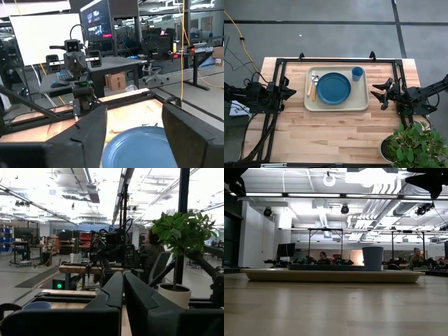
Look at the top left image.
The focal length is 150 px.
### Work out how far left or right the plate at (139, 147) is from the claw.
right by 41 mm

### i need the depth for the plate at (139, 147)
approx. 470 mm

